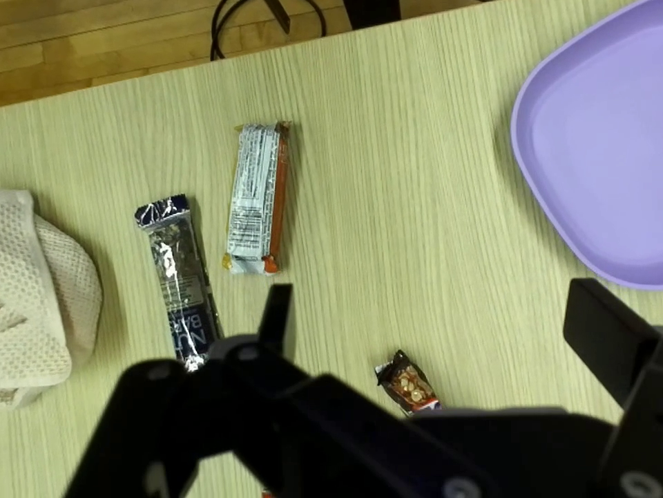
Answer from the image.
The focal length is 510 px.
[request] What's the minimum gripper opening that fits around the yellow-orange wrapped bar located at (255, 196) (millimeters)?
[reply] Around 42 millimeters across.
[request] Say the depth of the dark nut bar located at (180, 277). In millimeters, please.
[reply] Roughly 407 millimeters.
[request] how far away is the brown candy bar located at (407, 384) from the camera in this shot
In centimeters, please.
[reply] Maybe 38.1 centimeters.
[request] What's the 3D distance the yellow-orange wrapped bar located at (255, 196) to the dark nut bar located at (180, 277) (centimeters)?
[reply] My estimate is 9.1 centimeters.
